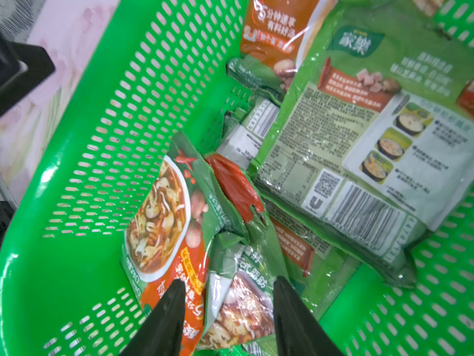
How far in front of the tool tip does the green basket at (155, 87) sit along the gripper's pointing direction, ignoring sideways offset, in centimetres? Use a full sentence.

To be level with the green basket at (155, 87), the gripper must still advance 11.1 centimetres.

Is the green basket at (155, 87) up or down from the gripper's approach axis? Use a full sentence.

To aim directly at the green basket at (155, 87), the end effector must shift, in its own frame, up.

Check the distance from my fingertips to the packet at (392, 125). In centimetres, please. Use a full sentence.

The packet at (392, 125) lies roughly 13.7 centimetres from the fingertips.

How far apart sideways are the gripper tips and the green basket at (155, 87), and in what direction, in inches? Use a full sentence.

The horizontal offset in the image from the tool tip to the green basket at (155, 87) is 2.3 inches left.

